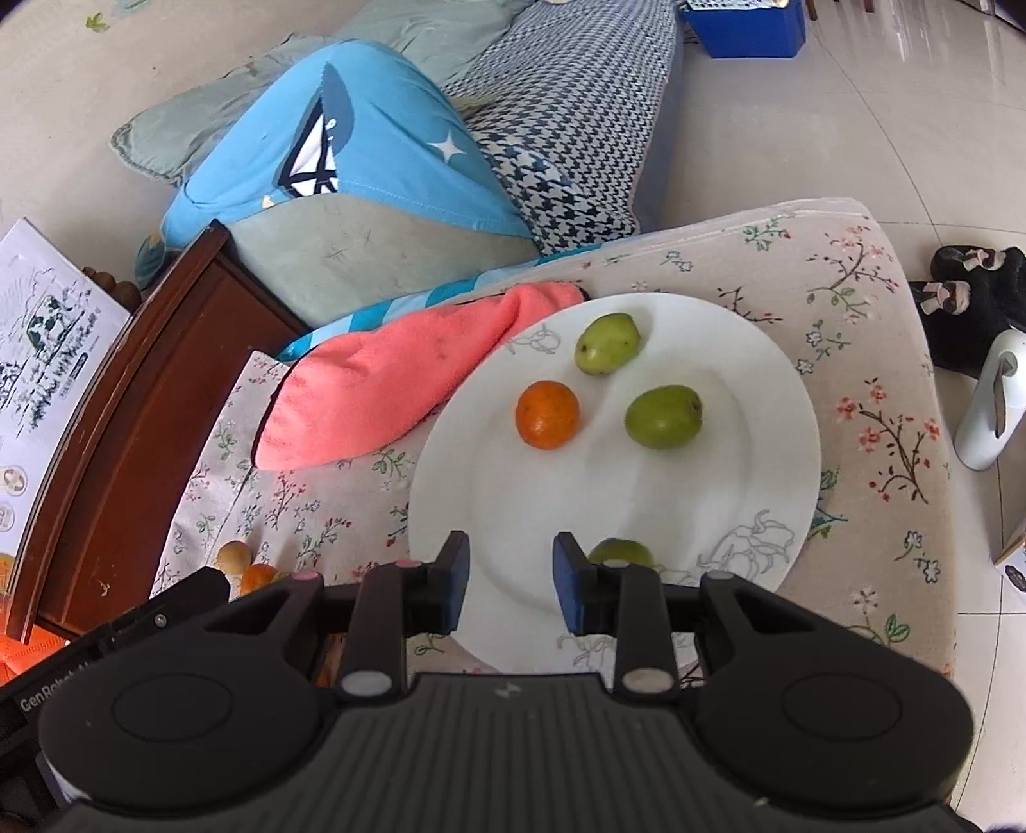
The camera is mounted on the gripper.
Query: is the orange at <546, 409> thinner than 3 inches across
Return a boolean.
Result: true
Query: Which would the camera see as farther away: the orange at <546, 409> or the green fruit at <664, 418>?
Result: the orange
Query: Tell me the distance between the pink towel at <358, 391> and the white plate at <731, 498>. Give it in inches.
Result: 10.1 inches
Query: When you look at this picture and think about how far things are from the camera, which would you say is nearer, the pink towel or the white plate?
Result: the white plate
